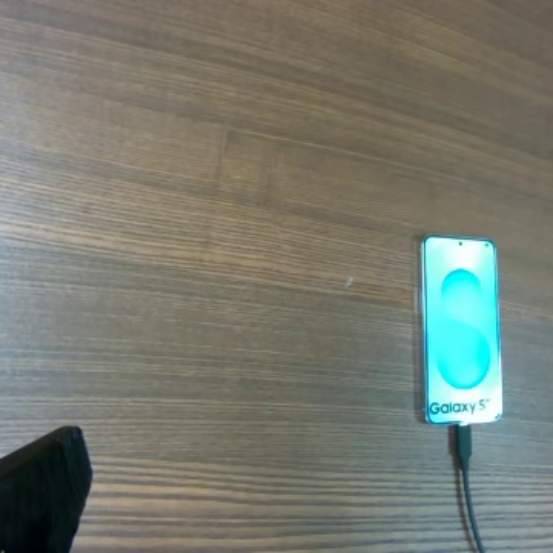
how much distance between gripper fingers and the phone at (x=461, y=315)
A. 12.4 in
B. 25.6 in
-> A. 12.4 in
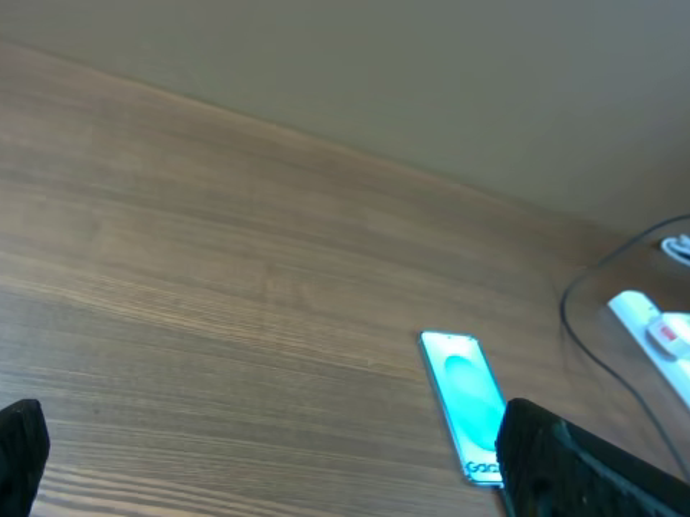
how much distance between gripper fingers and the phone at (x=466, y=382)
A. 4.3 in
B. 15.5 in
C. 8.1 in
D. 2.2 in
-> B. 15.5 in
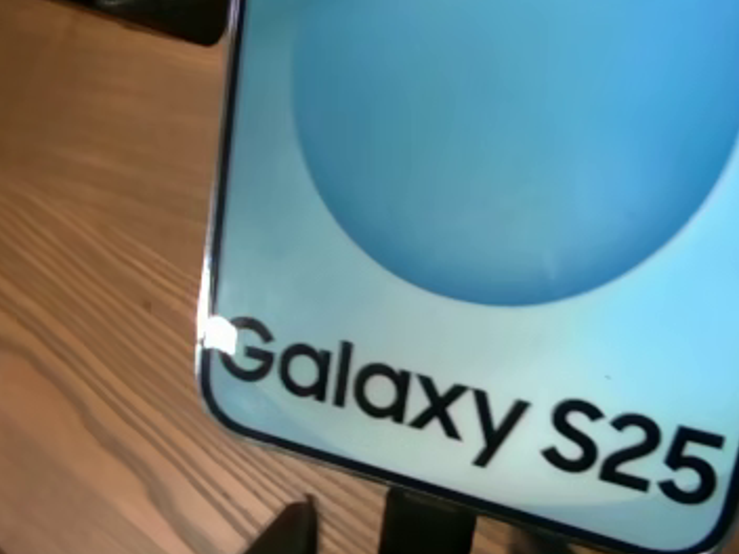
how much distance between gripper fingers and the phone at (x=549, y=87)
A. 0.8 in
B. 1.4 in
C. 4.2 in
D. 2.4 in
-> D. 2.4 in
